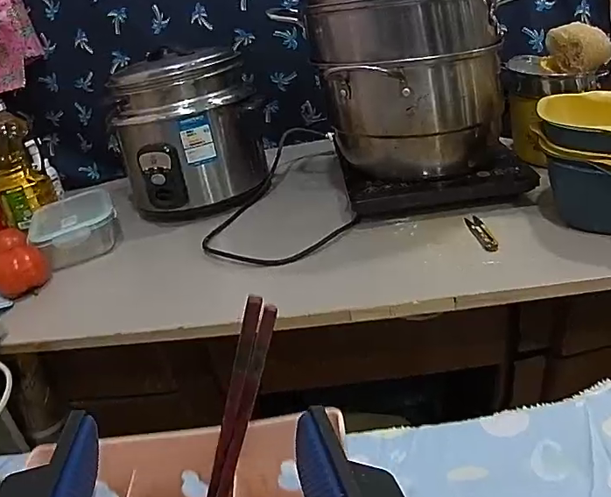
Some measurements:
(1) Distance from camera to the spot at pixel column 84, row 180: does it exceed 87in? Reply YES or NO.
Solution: NO
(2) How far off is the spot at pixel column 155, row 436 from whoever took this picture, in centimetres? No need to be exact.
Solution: 29cm
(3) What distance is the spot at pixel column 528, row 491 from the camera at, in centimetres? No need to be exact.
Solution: 33cm
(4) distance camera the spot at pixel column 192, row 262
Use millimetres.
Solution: 747mm
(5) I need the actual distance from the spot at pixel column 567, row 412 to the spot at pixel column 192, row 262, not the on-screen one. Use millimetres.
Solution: 522mm
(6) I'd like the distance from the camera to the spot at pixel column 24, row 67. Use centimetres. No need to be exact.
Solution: 95cm
